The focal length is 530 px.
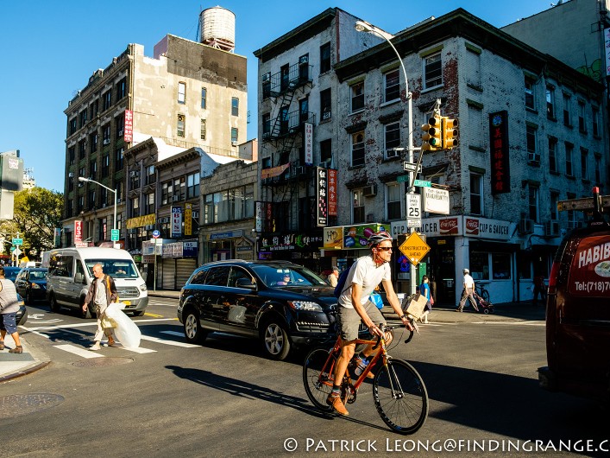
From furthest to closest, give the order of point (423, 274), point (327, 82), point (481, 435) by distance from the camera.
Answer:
point (327, 82)
point (423, 274)
point (481, 435)

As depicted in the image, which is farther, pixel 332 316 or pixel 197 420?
pixel 332 316

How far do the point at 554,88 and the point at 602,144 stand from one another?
6.91 m

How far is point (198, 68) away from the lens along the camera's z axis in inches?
2203

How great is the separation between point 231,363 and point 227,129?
5008 centimetres

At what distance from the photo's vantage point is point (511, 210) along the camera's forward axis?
1089 inches

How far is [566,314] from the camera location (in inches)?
212

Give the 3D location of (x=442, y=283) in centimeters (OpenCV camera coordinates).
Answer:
(679, 267, 2614)

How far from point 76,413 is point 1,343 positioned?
230 inches

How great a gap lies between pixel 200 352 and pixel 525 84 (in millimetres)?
25988

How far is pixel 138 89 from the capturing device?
52141mm

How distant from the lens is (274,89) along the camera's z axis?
122ft

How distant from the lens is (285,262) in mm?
11568

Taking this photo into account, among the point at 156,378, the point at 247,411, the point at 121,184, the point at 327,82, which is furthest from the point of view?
the point at 121,184

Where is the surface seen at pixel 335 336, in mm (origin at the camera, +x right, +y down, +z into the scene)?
(506, 1803, 8847)

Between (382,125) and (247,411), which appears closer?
(247,411)

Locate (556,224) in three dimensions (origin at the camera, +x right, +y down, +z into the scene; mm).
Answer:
(14153, -267, 29704)

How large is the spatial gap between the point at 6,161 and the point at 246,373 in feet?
23.8

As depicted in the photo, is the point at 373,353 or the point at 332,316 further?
the point at 332,316

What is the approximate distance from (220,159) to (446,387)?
40003mm

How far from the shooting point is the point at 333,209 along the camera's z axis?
3071 centimetres

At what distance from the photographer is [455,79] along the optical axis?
1014 inches

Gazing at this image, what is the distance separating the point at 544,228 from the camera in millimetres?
29214
